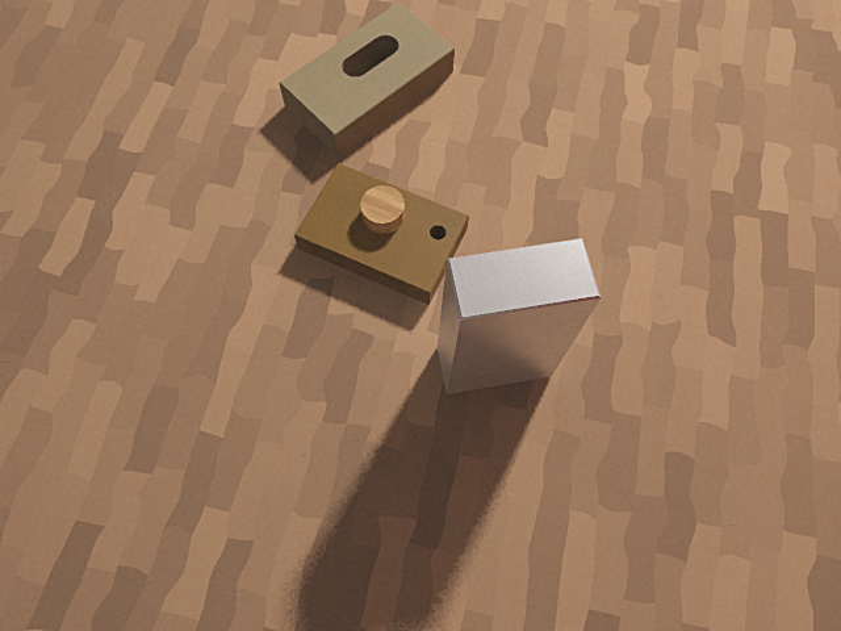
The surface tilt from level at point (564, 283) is 0 degrees.
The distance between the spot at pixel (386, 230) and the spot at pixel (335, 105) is 7.7 centimetres.
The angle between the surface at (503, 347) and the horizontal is 90 degrees.
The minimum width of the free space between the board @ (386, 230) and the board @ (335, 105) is 1.3 centimetres.
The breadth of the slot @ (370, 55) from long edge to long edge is 1.5 centimetres.
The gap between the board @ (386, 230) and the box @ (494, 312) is 2.2 centimetres.
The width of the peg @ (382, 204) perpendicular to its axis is 2.1 centimetres.
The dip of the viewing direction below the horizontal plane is 67 degrees.
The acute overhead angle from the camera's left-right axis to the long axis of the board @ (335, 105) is 43 degrees.
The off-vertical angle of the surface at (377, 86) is 90 degrees.
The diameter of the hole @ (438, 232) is 0.8 centimetres.
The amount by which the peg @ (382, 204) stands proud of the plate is 1.0 centimetres.
